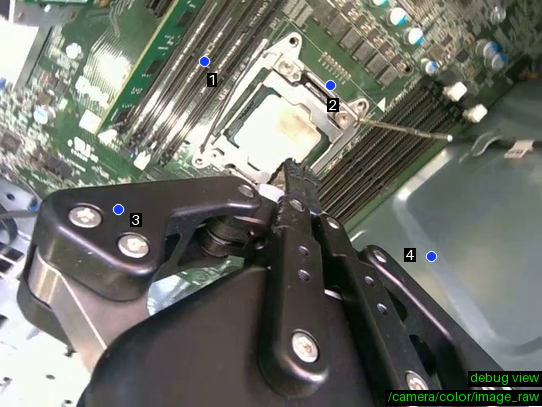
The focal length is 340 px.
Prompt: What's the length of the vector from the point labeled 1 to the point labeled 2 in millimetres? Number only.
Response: 74

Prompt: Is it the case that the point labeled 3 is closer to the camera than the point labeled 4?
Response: yes

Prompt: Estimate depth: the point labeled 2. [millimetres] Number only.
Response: 198

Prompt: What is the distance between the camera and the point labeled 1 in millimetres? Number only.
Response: 189

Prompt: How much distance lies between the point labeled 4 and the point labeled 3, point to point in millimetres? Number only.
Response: 166

